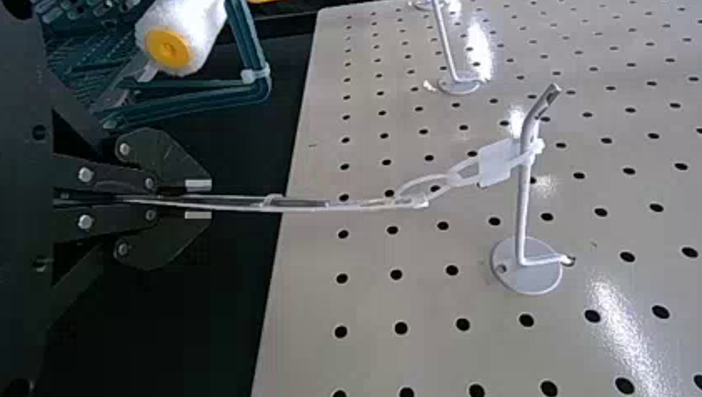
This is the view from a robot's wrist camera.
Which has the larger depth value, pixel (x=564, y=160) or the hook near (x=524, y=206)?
Pixel (x=564, y=160).
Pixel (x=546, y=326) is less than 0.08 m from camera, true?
No.
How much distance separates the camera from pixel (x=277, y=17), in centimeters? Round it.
54 cm.
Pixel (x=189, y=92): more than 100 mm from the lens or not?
Yes.
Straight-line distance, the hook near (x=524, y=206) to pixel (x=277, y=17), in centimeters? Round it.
51 cm.
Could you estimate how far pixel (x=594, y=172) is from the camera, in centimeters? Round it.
22 cm.
